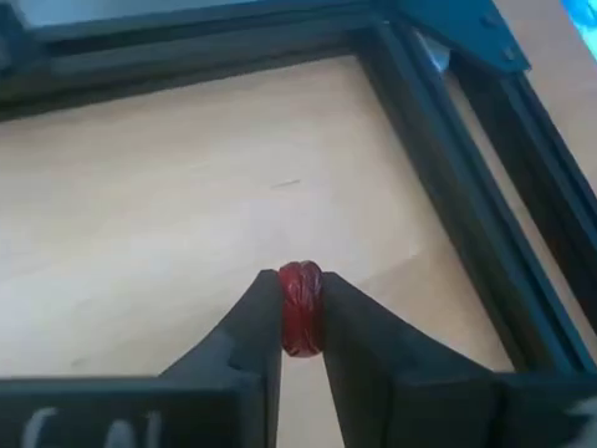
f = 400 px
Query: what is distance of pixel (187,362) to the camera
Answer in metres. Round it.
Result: 0.06 m
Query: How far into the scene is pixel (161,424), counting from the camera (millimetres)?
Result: 34 mm
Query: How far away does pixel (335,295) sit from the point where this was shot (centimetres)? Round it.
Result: 9 cm
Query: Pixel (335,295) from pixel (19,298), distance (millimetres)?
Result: 110 mm
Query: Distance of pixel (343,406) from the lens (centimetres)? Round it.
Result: 9 cm
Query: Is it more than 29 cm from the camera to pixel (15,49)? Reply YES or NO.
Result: NO
